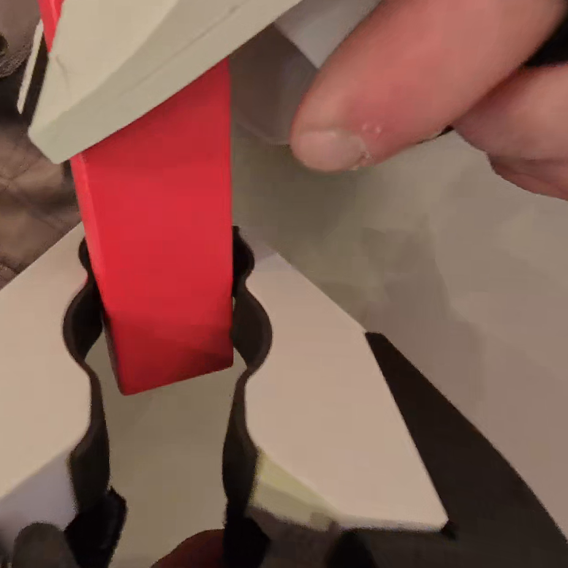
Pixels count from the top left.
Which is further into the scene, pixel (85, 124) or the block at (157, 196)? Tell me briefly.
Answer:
It's the block at (157, 196).
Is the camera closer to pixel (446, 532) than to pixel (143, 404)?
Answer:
Yes.
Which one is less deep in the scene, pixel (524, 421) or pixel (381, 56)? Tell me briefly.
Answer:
Pixel (381, 56), I think.
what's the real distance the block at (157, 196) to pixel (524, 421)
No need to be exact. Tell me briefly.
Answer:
Just about 22 cm.
